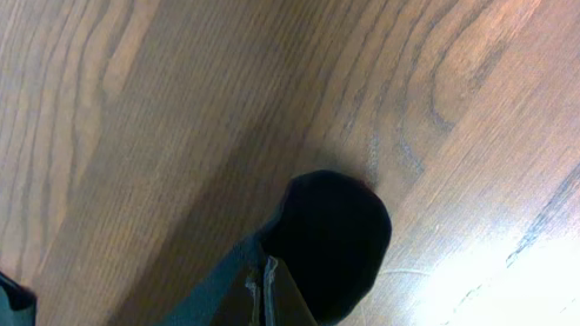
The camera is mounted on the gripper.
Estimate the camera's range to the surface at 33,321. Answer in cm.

28.1 cm

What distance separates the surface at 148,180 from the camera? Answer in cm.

23.7 cm

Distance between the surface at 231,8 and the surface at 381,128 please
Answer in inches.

4.2 in

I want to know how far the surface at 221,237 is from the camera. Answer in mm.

222 mm

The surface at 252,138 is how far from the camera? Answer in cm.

21.1 cm

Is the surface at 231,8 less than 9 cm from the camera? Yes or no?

no

